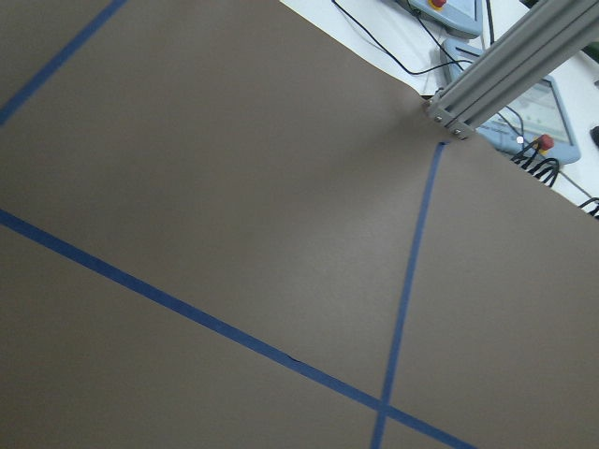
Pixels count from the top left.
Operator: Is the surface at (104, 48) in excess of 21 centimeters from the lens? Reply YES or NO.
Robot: YES
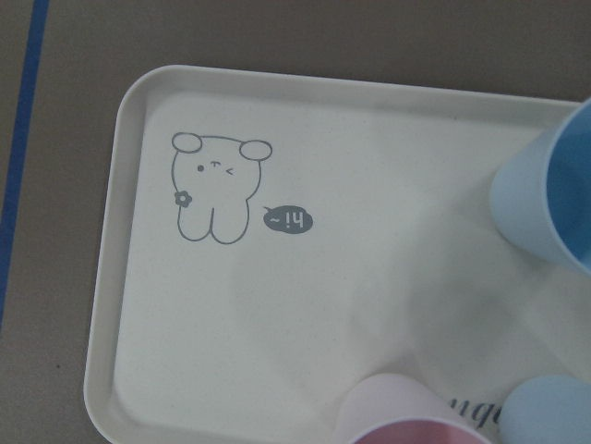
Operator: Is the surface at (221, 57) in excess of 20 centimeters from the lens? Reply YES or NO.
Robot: YES
